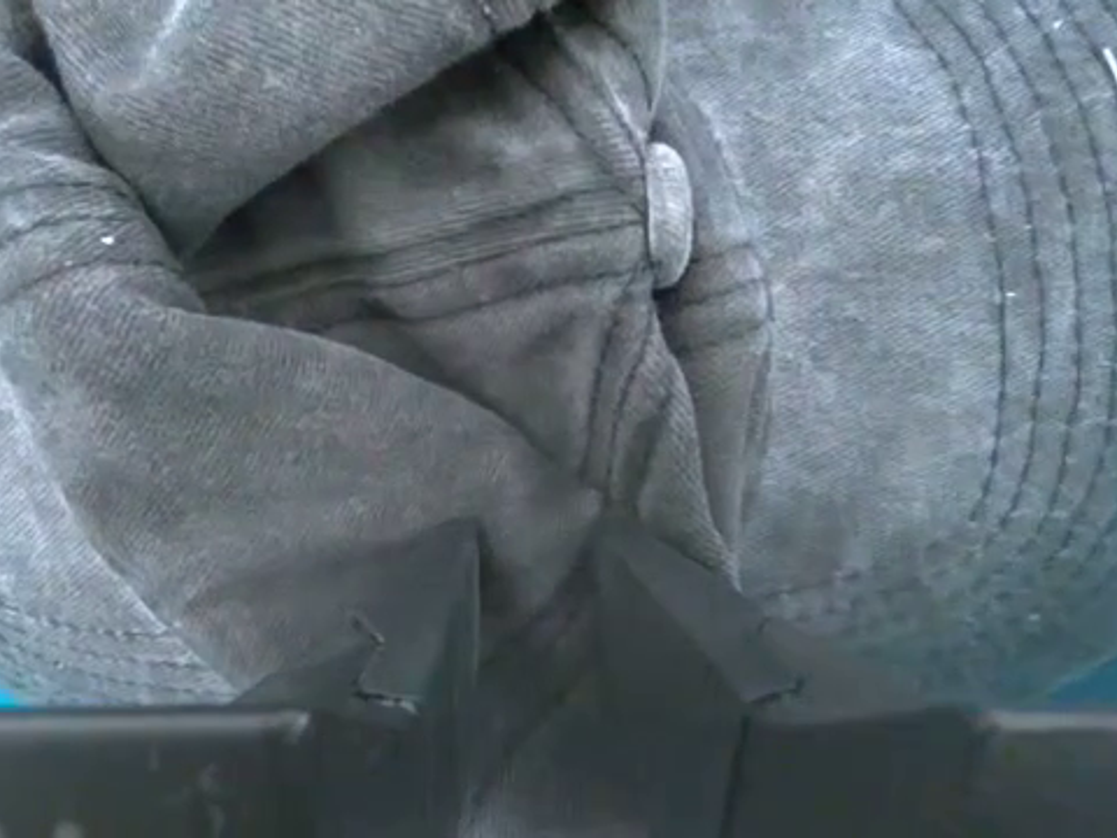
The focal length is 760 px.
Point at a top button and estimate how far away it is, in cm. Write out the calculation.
Position in the image: (669, 196)
Opposite edges: (669, 145), (669, 287)
Span in the image = 287 - 145 = 142 px
True span ≈ 2.0 cm
Depth = focal length × true span / span in the image = 760 × 2.0 / 142 = 10.7 cm
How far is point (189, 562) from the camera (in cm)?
10.0
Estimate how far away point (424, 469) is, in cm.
10.0
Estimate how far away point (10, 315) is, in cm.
9.7
